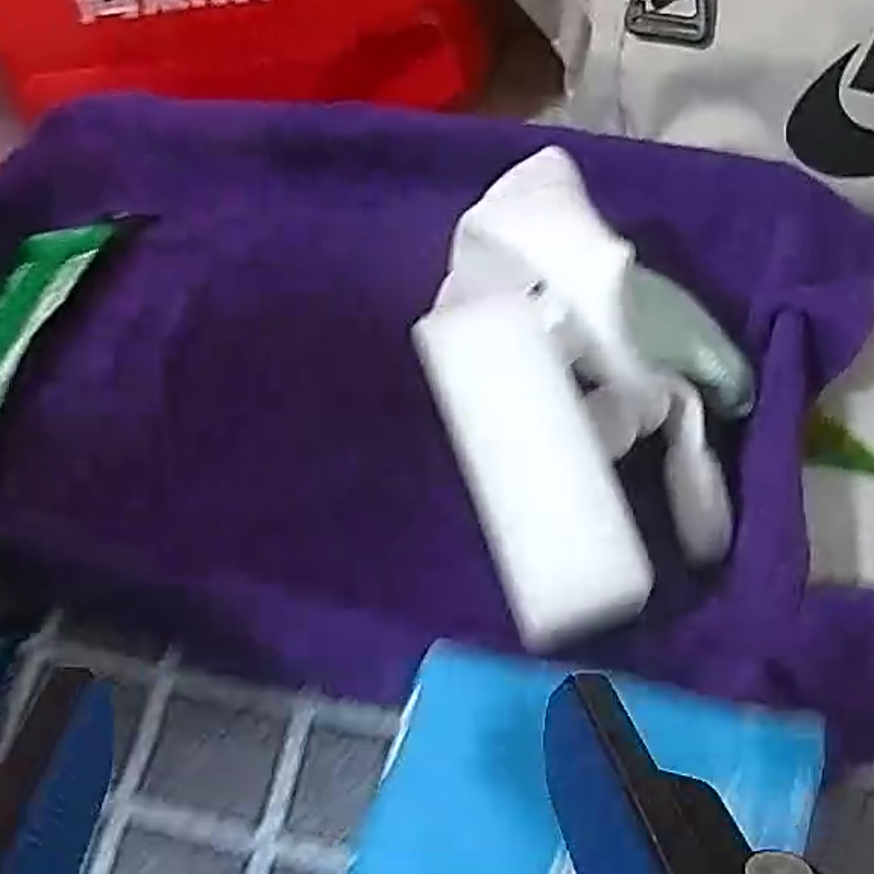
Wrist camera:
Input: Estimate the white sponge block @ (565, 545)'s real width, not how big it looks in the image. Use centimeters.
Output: The white sponge block @ (565, 545) measures 3.1 cm across.
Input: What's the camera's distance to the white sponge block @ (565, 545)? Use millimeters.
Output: The camera is separated from the white sponge block @ (565, 545) by 197 mm.
